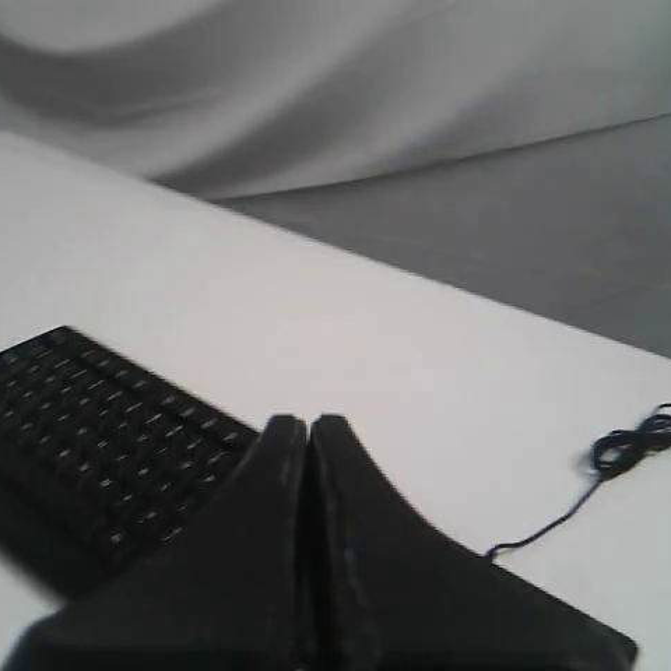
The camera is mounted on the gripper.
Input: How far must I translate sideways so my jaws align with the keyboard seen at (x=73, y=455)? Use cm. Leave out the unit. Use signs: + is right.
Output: -13.0
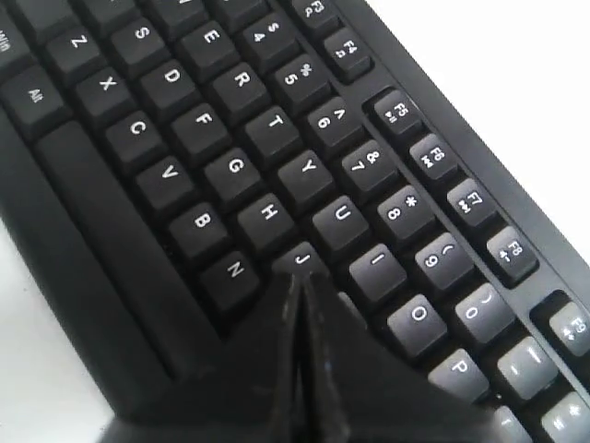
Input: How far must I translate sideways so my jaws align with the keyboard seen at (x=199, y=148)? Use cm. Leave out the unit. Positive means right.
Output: -3.2
